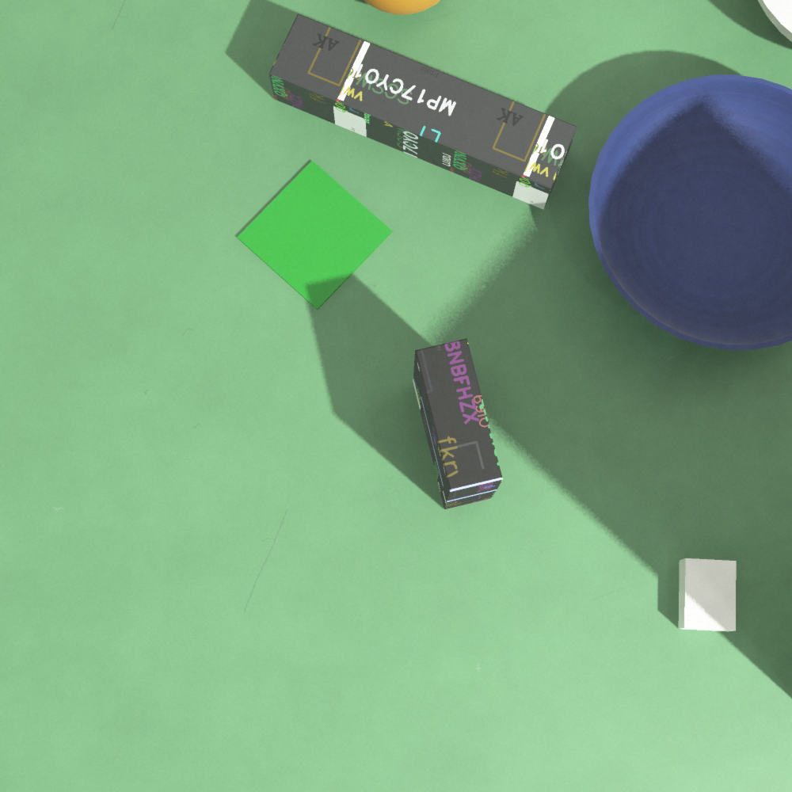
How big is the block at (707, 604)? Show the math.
True size ≈ 3.9 cm
Endpoints: (707, 559), (707, 630)
Size in the image = 630 − 559 = 71 px
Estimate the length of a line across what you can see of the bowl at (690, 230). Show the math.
True size ≈ 15.6 cm
Endpoints: (690, 79), (690, 340)
Size in the image = 340 − 79 = 261 px
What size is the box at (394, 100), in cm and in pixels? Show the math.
True size ≈ 17.9 cm
Endpoints: (279, 53), (560, 168)
Size in the image = √((560 − 279)² + (168 − 53)²) = 304 px
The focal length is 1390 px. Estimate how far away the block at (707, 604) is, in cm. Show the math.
Depth = focal length × true size ÷ size in the image = 1390 × 3.9 ÷ 71 = 76.4 cm
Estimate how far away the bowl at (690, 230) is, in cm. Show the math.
Depth = focal length × true size ÷ size in the image = 1390 × 15.6 ÷ 261 = 83.1 cm
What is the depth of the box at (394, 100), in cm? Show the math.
Depth = focal length × true size ÷ size in the image = 1390 × 17.9 ÷ 304 = 81.8 cm
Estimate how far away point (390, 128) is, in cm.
81.8
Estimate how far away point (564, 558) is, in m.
0.80
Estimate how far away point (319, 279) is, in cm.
83.0
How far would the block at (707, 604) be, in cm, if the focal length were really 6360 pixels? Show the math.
Depth = focal length × true size ÷ size in the image = 6360 × 3.9 ÷ 71 = 349.4 cm
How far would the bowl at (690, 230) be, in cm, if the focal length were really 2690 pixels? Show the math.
Depth = focal length × true size ÷ size in the image = 2690 × 15.6 ÷ 261 = 160.8 cm
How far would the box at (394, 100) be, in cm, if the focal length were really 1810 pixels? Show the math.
Depth = focal length × true size ÷ size in the image = 1810 × 17.9 ÷ 304 = 106.6 cm
